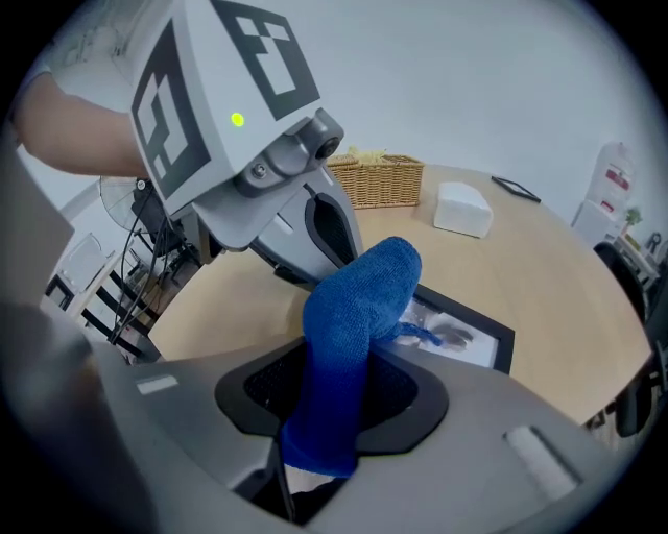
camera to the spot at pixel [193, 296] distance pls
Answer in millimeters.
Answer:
That's 187 millimeters.
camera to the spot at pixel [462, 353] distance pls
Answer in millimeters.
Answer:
That's 96 millimeters.
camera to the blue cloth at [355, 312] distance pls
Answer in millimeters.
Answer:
That's 87 millimeters.
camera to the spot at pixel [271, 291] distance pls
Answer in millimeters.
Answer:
That's 181 millimeters.
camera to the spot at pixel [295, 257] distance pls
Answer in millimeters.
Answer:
That's 86 millimeters.
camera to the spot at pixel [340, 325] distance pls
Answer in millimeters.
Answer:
That's 83 millimeters.
